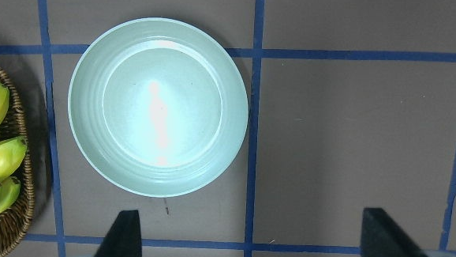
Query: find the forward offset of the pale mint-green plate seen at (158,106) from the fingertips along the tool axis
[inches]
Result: 10.5 inches
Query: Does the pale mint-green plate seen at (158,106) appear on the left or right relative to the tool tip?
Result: left
